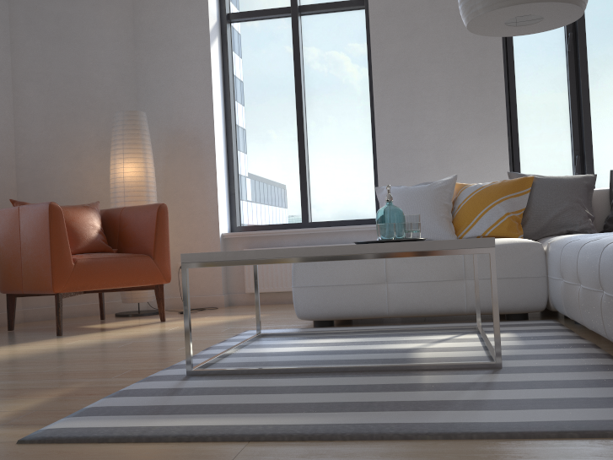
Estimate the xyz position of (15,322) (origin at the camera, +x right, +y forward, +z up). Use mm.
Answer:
(-2124, 5458, -671)

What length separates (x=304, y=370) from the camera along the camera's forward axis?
258cm

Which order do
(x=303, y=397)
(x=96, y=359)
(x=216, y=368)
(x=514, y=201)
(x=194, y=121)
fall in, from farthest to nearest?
(x=194, y=121) > (x=514, y=201) > (x=96, y=359) > (x=216, y=368) > (x=303, y=397)

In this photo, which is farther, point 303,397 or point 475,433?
point 303,397

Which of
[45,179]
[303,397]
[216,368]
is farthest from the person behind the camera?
[45,179]

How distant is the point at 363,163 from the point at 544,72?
164 centimetres

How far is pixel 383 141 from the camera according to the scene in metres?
5.85

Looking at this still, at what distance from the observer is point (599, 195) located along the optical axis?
4698 mm

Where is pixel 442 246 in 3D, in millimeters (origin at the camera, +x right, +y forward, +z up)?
(455, 2507, -57)

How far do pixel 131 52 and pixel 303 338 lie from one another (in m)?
3.59

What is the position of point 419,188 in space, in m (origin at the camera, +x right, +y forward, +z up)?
(0.71, 4.72, 0.26)

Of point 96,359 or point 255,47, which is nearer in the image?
point 96,359

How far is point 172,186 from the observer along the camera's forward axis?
6130 mm

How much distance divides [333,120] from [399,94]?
75 centimetres

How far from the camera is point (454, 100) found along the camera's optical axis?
5.76 m

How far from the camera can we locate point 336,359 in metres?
2.84

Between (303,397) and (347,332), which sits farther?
(347,332)

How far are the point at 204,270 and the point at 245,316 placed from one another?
1.13 m

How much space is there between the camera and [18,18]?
5.67 metres

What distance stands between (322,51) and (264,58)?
1.68 feet

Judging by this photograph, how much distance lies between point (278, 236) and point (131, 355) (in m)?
2.87

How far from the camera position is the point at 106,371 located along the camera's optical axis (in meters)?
2.92

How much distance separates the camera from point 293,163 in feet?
21.1
